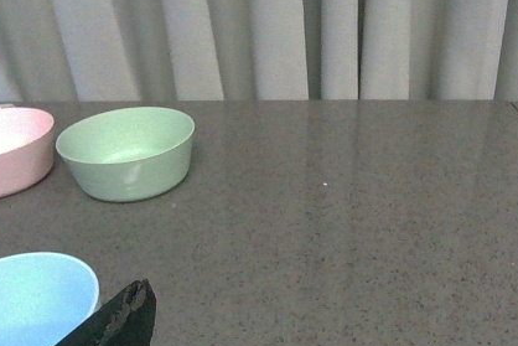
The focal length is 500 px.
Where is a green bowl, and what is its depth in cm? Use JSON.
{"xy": [134, 164], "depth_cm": 39.1}
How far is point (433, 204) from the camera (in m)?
0.416
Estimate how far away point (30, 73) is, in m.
0.647
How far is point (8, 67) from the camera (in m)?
0.628
